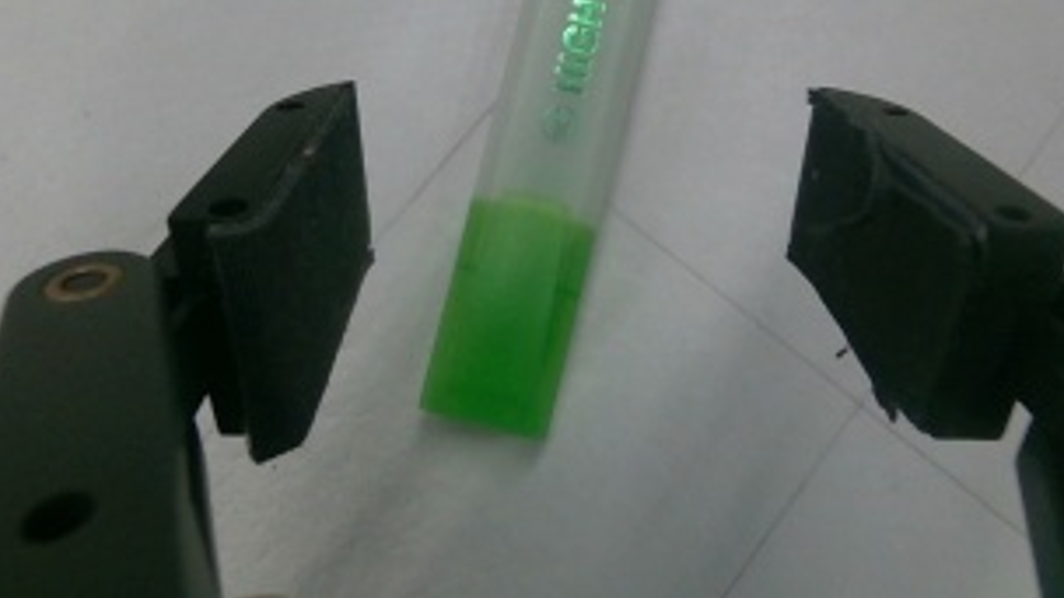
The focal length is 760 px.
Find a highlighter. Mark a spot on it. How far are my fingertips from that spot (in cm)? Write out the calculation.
Where the fingertips would meet: at (565, 180), depth ~ 10.8 cm
Highlighter: at (551, 194), depth ~ 14.1 cm
Ahead = object depth - fingertip depth = 14.1 - 10.8 = 3.3 cm
Right of the fingertips ~ -0.1 cm
Down from the fingertips ~ 0.1 cm
Distance = sqrt(ahead**2 + right**2 + down**2) = sqrt(3.3**2 + (-0.1)**2 + 0.1**2) = 3.3 cm
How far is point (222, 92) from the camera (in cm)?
15.6
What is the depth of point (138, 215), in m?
0.151
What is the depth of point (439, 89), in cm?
15.6
